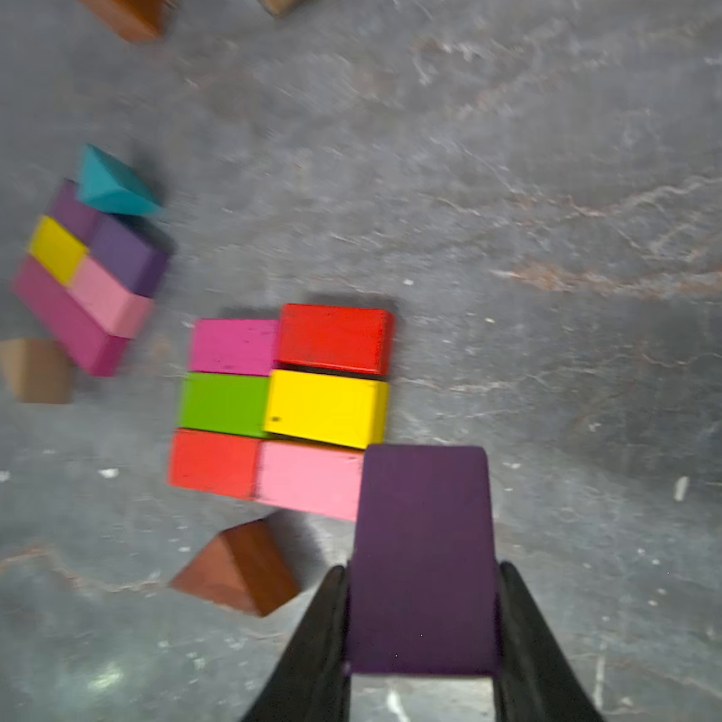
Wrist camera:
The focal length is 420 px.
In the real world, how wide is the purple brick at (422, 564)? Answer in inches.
1.2
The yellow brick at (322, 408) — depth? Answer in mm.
205
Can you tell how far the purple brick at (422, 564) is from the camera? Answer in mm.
85
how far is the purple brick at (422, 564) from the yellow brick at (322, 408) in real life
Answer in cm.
13.0
